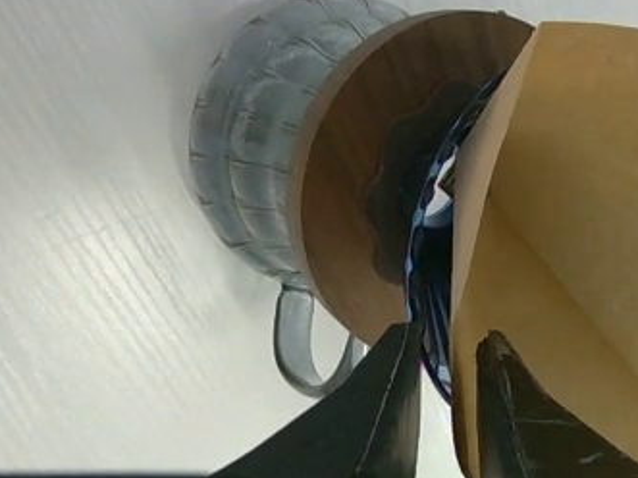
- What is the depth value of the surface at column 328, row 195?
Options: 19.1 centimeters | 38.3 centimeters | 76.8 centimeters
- 19.1 centimeters
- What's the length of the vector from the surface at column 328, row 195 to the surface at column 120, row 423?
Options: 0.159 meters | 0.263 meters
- 0.159 meters
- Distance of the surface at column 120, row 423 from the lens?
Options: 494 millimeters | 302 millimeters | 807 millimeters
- 302 millimeters
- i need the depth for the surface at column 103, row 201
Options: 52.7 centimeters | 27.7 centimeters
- 27.7 centimeters
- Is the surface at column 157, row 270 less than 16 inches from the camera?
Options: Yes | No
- Yes
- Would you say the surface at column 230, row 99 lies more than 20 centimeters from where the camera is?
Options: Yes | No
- Yes
